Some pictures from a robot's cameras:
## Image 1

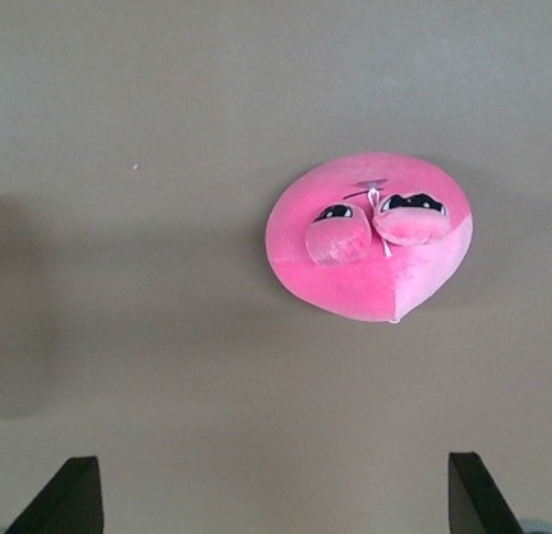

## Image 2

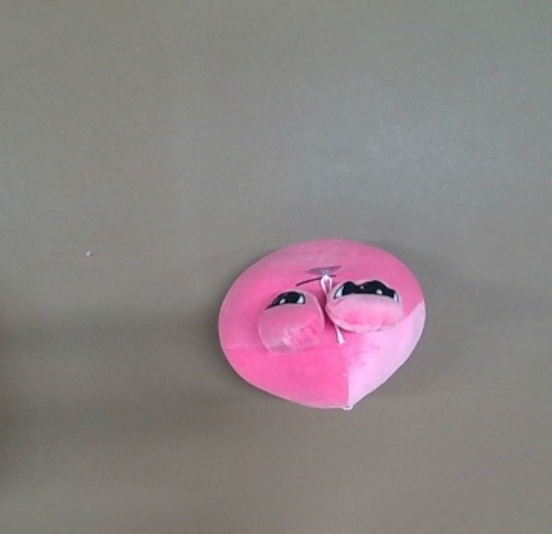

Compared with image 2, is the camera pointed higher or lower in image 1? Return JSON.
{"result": "lower"}

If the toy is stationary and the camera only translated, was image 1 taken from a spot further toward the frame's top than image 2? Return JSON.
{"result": "no"}

